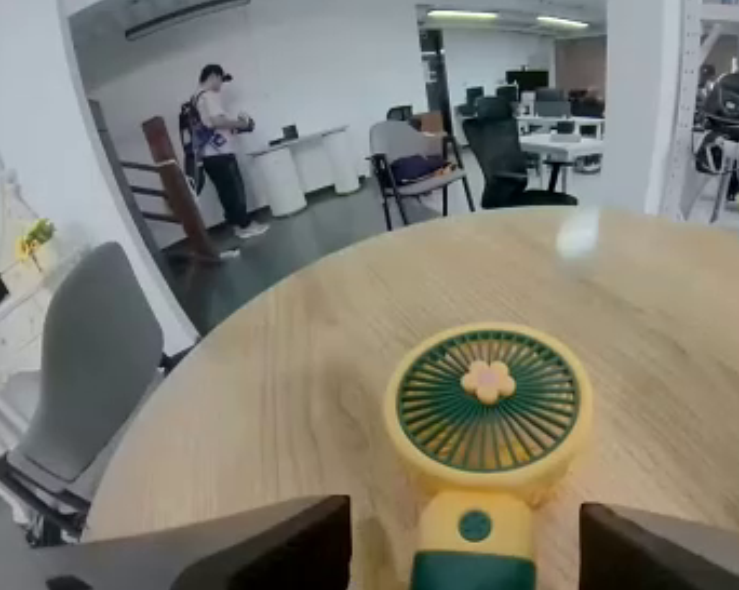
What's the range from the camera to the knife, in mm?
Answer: I don't see any knife in this image.
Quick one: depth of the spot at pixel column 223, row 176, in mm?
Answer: about 3305 millimetres
